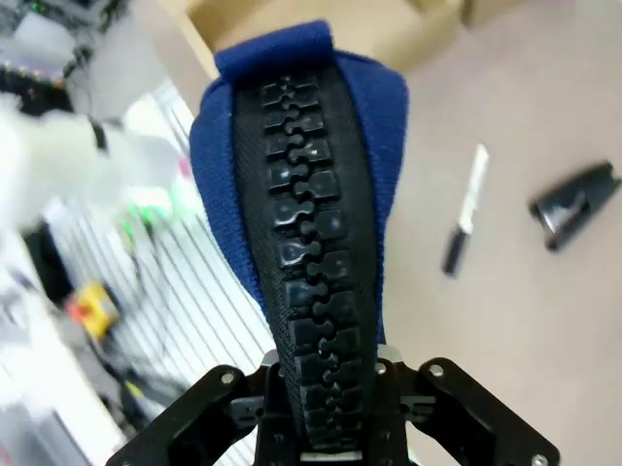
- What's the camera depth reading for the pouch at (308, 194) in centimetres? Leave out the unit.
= 6.7
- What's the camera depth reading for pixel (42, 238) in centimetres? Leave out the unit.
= 66.9
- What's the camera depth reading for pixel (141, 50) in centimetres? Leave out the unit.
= 157.6
